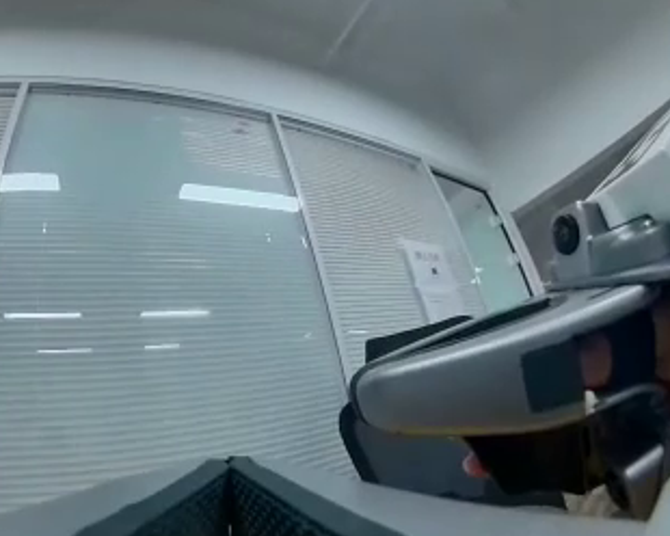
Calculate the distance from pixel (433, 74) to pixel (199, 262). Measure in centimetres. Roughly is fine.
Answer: 268
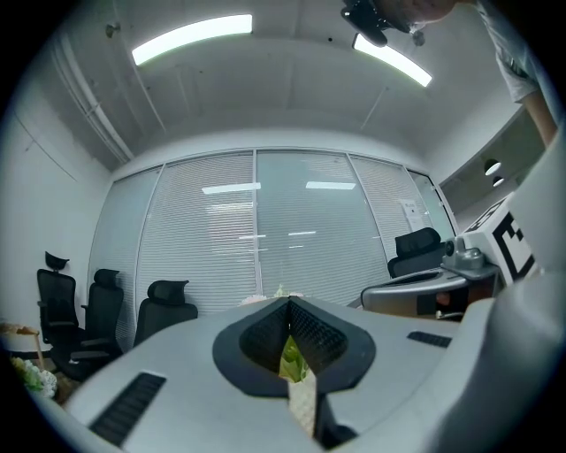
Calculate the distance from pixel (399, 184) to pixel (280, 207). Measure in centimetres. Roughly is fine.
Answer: 159
